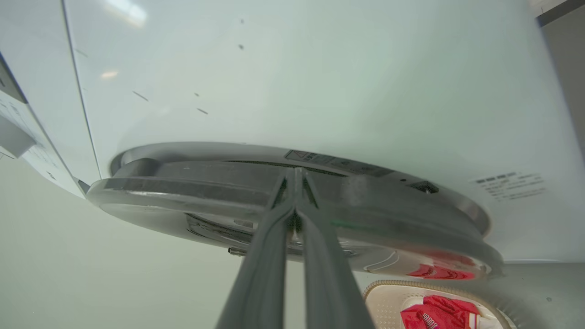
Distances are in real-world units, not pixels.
[INFO] pixel (333, 159) / pixel (142, 105) distance: 11.6 cm
[INFO] pixel (455, 37) camera range: 7.1 cm
[INFO] pixel (249, 33) z distance from camera: 8.0 cm
[INFO] d_depth(pixel (191, 131), pixel (114, 61)): 4.0 cm
